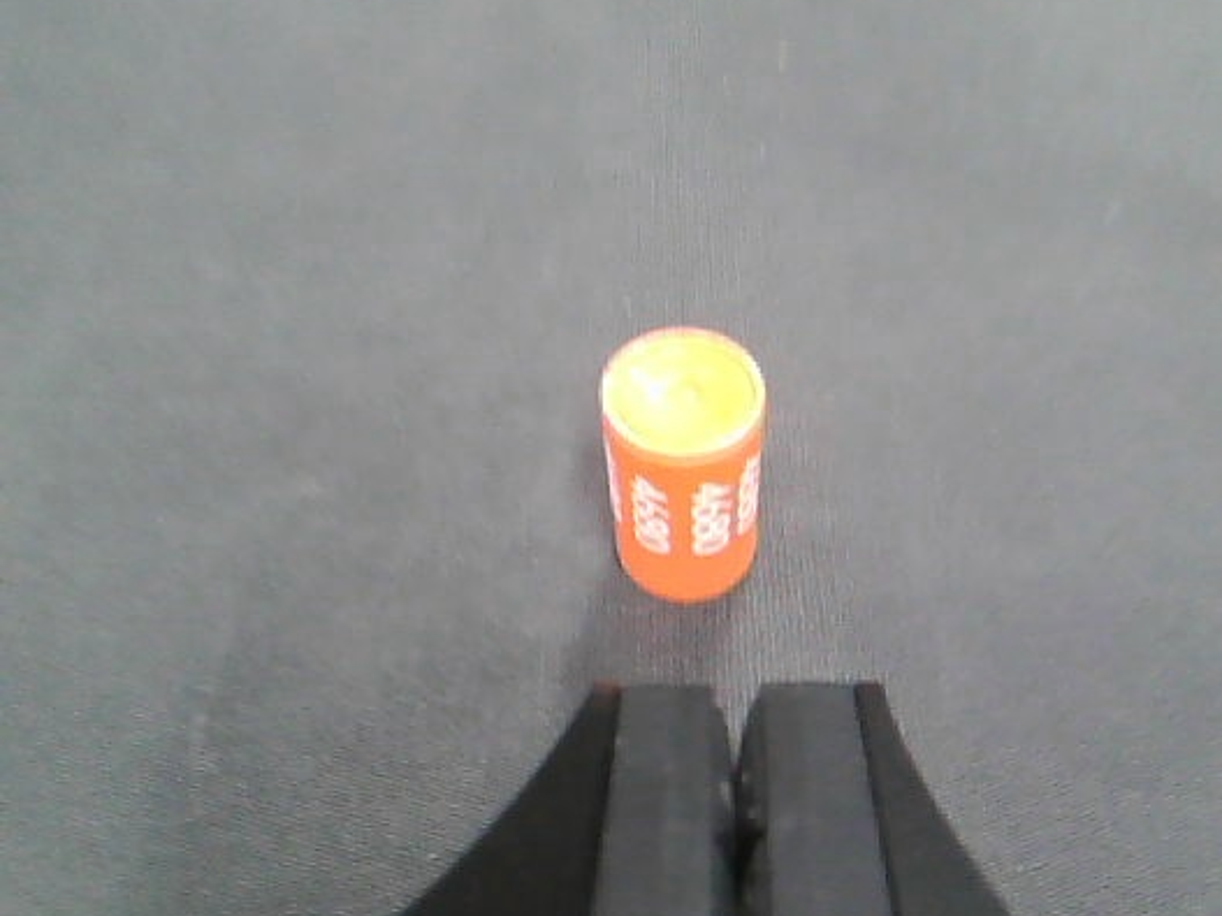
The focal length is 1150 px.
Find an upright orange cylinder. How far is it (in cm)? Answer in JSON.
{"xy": [682, 462], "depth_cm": 30.3}
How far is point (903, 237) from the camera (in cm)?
46.4
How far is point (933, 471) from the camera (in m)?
0.392
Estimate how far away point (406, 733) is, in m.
0.333
